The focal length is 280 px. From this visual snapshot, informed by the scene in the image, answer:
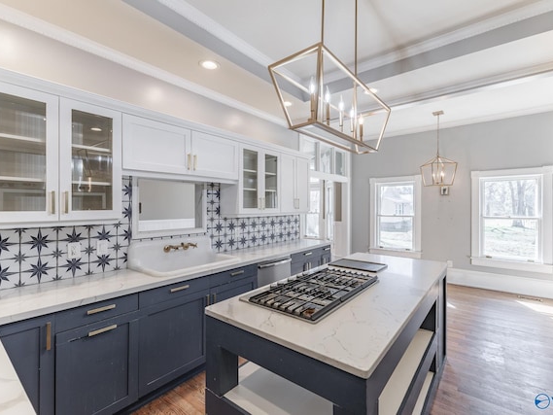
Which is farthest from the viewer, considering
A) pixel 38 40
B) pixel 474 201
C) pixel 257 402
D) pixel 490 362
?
pixel 474 201

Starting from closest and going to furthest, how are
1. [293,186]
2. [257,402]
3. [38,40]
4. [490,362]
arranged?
[257,402]
[38,40]
[490,362]
[293,186]

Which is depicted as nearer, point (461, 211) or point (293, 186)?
point (293, 186)

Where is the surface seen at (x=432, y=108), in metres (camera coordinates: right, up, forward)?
(2.32, 1.47, 4.13)

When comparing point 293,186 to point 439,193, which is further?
point 439,193

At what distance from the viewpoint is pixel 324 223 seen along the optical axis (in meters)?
5.69

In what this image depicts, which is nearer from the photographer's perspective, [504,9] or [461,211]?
[504,9]

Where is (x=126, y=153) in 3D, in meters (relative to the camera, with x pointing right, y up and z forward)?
(-1.15, 0.42, 2.20)

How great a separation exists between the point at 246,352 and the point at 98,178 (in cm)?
166

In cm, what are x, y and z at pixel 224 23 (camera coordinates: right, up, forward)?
(-42, 150, 232)

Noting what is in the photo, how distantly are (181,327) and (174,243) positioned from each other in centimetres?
88

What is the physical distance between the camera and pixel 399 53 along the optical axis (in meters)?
2.76

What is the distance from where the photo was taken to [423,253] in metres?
5.18

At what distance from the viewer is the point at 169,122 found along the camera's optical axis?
2.46 meters

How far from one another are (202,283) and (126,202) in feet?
3.20

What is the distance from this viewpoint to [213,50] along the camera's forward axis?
7.79 feet

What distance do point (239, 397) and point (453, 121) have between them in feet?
17.1

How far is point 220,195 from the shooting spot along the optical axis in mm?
3292

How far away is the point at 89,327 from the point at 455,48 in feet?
11.7

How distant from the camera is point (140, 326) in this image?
1984 millimetres

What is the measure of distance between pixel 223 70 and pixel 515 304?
4875 mm

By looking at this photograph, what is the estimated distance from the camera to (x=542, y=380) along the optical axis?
2.28 m

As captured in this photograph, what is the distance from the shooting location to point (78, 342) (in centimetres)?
170
